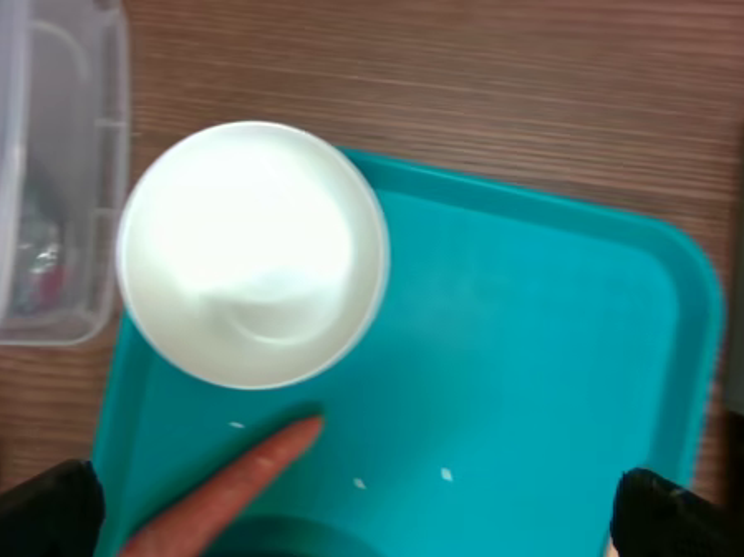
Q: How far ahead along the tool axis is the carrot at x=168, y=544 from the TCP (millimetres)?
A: About 107 millimetres along the axis.
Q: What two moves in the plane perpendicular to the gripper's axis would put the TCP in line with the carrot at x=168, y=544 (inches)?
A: The sideways and vertical offset from the gripper's axis to the carrot at x=168, y=544 is 3.6 inches to the left and 5.7 inches down.
